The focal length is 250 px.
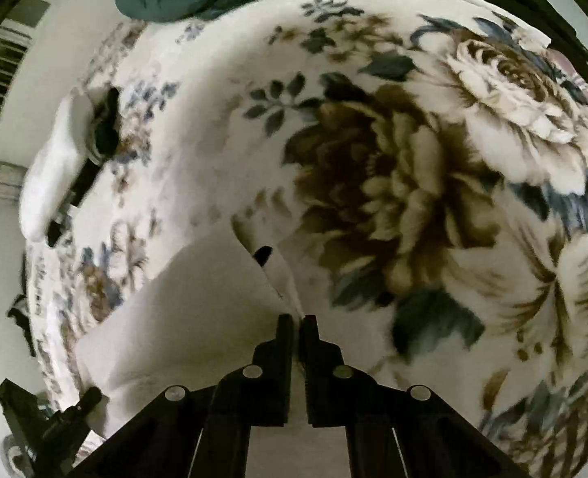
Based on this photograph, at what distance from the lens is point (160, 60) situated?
0.304 m

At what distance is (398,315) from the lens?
14.2 cm

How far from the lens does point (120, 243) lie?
0.240 meters

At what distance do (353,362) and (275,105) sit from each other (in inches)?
8.24

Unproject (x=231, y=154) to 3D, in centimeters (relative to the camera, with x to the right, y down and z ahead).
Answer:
(-5.3, -7.3, 20.3)

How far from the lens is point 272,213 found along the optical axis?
7.18 inches

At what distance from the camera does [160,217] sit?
0.721 feet

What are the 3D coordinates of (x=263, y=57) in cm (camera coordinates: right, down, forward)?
(-3.2, -19.2, 21.2)

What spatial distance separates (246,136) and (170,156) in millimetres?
91

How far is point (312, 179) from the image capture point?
6.89 inches

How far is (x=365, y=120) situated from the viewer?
166 mm

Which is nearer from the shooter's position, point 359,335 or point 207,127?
point 359,335

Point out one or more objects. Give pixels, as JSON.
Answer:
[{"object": "cream garment", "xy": [185, 314]}]

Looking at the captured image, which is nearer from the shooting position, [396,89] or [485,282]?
[485,282]

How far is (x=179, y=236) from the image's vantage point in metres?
0.208

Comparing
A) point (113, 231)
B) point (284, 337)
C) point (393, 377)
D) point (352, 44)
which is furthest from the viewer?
point (113, 231)

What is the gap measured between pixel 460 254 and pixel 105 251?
36.1 cm

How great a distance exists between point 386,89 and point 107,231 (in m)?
0.336
